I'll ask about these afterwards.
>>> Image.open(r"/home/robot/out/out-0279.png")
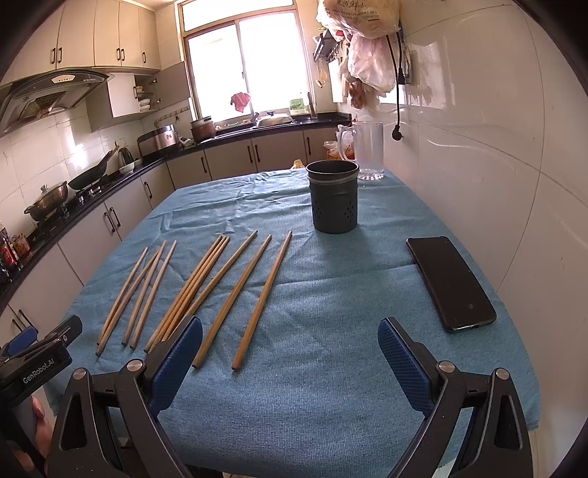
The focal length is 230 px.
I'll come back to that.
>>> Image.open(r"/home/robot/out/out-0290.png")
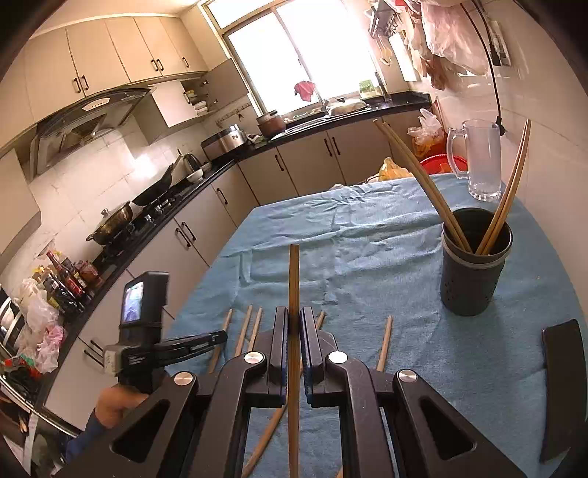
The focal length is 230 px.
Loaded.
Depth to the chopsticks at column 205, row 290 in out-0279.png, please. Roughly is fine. 0.27 metres
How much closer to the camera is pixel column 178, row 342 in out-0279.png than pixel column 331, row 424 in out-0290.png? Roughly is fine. 0.10 metres
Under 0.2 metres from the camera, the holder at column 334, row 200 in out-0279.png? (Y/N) N
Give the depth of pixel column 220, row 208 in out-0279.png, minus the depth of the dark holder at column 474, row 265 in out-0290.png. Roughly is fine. 0.35 metres
